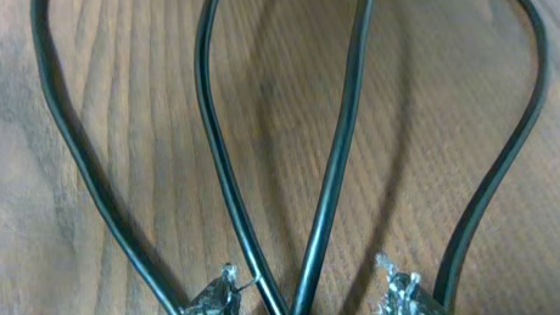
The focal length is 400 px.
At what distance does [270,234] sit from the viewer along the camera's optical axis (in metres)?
0.124

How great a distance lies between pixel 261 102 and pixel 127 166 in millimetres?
53

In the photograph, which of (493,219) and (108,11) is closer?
(493,219)

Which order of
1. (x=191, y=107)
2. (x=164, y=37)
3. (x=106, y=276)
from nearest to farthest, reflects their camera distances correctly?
(x=106, y=276)
(x=191, y=107)
(x=164, y=37)

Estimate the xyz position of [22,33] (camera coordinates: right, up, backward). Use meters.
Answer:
(-0.107, 0.052, -0.172)

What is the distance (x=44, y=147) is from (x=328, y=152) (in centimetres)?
9.8

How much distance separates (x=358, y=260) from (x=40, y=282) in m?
0.093

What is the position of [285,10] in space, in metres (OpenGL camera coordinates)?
(0.003, 0.067, -0.182)

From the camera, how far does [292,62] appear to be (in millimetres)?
164

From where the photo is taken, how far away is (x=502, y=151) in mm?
140

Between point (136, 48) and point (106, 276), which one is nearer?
point (106, 276)

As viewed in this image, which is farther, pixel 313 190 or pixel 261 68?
pixel 261 68

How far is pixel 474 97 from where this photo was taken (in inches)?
6.10

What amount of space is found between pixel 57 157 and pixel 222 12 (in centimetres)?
9.2

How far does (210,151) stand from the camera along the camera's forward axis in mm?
140

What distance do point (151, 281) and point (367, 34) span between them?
13.1 centimetres

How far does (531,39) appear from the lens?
17.4cm

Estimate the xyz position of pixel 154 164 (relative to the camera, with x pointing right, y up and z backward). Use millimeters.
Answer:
(-43, -3, -137)

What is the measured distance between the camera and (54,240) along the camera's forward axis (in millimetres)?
122

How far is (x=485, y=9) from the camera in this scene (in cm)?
18.5

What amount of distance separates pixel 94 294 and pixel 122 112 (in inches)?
2.61

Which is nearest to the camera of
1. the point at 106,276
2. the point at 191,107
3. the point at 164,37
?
the point at 106,276

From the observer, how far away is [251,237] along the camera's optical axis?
0.121m
